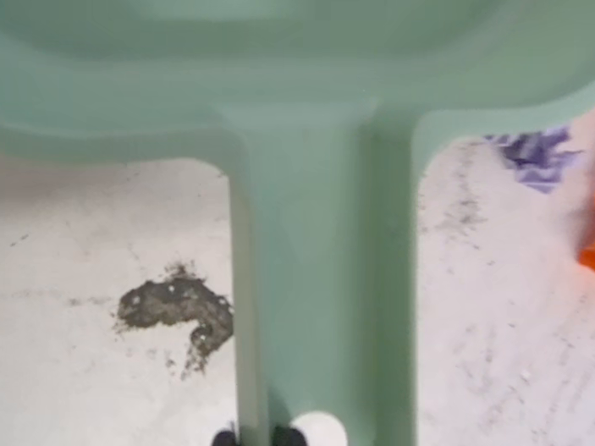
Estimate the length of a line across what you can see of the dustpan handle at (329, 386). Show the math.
Actual span ≈ 2.7 cm
Edge pixels: (237, 386), (414, 386)
Apparent span = 414 − 237 = 177 px
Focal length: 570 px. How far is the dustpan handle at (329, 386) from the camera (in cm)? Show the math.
Distance = focal length × actual span / apparent span = 570 × 2.7 / 177 = 8.7 cm
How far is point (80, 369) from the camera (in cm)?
14.5
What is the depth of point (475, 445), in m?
0.179
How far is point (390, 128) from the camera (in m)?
0.086
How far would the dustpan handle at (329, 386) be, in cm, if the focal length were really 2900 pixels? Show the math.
Distance = focal length × actual span / apparent span = 2900 × 2.7 / 177 = 44.2 cm
